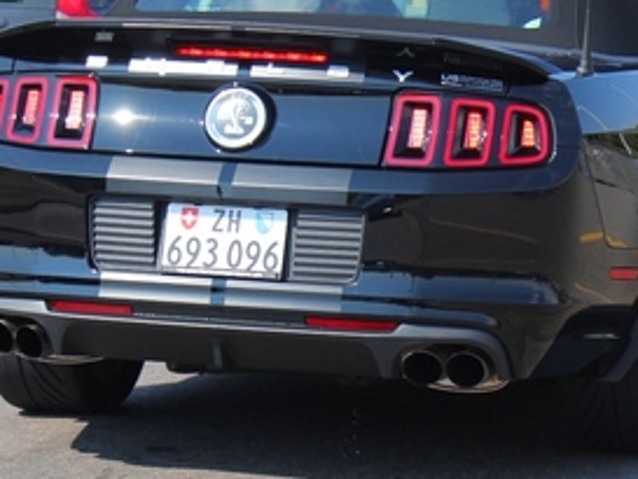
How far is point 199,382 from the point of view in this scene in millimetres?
8072

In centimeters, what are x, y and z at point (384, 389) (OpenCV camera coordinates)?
(20, 46, 792)

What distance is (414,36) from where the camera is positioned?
6.21m

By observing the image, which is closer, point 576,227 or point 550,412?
point 576,227

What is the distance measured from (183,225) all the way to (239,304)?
0.25 m

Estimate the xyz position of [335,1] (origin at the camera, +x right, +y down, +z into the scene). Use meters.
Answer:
(0.05, -0.68, 7.27)

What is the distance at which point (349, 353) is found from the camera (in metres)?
6.26

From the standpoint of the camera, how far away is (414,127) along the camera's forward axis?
244 inches

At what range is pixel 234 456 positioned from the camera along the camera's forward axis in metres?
6.90

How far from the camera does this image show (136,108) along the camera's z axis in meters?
6.37

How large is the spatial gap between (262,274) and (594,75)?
1037 mm

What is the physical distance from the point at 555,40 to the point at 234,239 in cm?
124

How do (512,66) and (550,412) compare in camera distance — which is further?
(550,412)

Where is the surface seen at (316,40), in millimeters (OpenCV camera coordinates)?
(-6, -483, 6216)

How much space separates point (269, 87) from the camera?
6.26m

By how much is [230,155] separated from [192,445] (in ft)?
3.64

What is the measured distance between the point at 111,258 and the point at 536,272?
106 cm

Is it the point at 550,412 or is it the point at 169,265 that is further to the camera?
the point at 550,412

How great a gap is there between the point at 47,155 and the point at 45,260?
0.27m

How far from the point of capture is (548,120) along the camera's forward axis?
6243mm

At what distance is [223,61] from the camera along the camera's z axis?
630 cm
